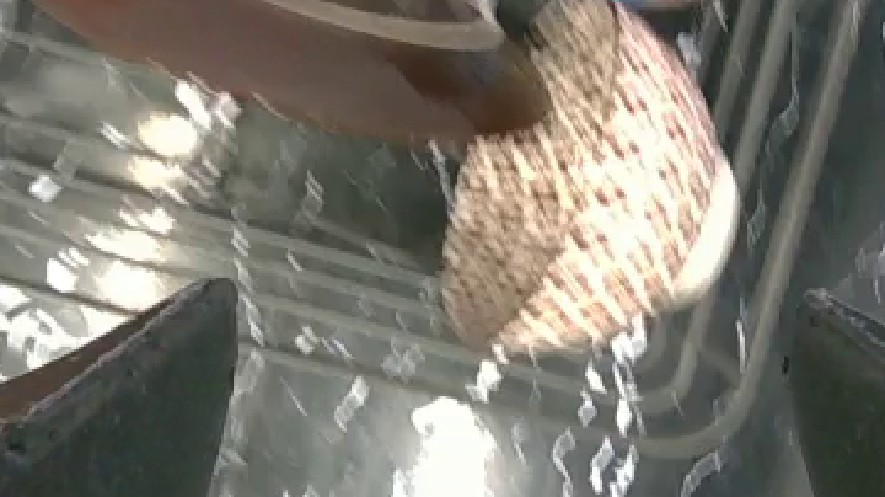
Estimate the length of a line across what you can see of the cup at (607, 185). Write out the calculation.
Physical size ~ 9.2 cm
Edge pixels: (523, 348), (675, 55)
Size in the image = sqrt((675 - 523)**2 + (348 - 55)**2) = 330 px
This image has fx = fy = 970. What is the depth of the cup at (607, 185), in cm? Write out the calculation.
Distance = focal length * physical size / size in the image = 970 * 9.2 / 330 = 27.0 cm
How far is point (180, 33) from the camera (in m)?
0.237
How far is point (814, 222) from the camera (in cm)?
38.2
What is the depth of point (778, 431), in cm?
38.2
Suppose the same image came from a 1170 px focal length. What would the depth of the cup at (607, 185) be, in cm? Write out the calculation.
Distance = focal length * physical size / size in the image = 1170 * 9.2 / 330 = 32.6 cm
